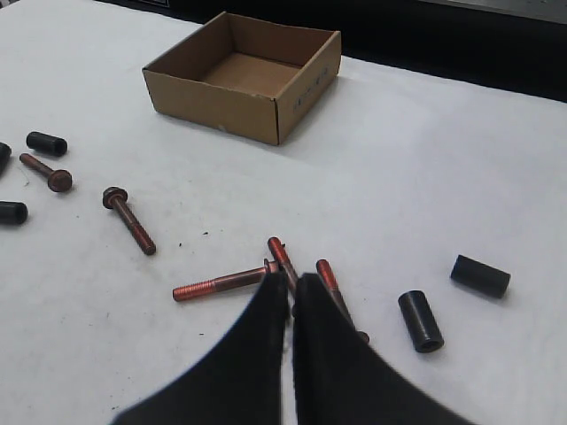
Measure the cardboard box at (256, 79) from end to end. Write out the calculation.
Actual span ≈ 17.8 cm
Opposite edges: (151, 62), (323, 90)
Span in pixels = √((323 − 151)² + (90 − 62)²) = 174 px
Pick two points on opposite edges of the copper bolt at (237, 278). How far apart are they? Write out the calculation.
Actual span ≈ 7.4 cm
Opposite edges: (174, 299), (278, 265)
Span in pixels = √((278 − 174)² + (299 − 265)²) = 109 px
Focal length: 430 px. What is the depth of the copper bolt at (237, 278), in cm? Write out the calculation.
Depth = focal length × actual span / span in pixels = 430 × 7.4 / 109 = 29.2 cm
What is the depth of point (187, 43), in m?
0.471
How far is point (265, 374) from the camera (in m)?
0.073
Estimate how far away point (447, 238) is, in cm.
33.1
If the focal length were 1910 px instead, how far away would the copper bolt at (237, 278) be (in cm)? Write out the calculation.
Depth = focal length × actual span / span in pixels = 1910 × 7.4 / 109 = 129.7 cm
